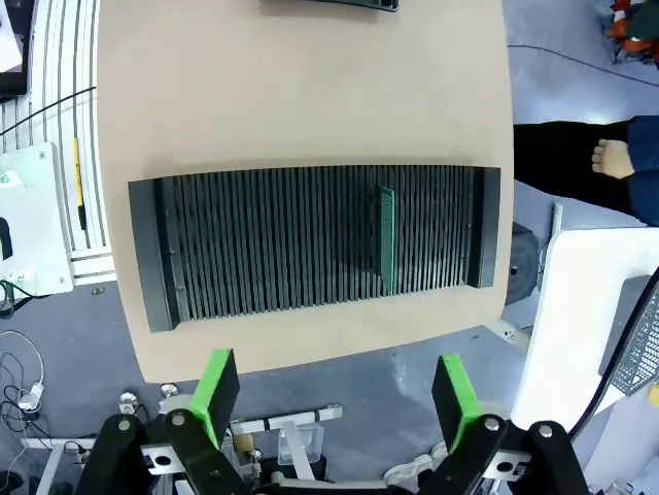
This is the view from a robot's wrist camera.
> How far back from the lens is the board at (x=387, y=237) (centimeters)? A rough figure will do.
Approximately 44 centimeters.
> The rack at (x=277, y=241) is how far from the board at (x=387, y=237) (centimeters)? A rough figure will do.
Approximately 13 centimeters.
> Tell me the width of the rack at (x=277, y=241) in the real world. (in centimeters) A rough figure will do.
Approximately 18 centimeters.
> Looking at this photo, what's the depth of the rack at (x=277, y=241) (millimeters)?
Approximately 441 millimeters.
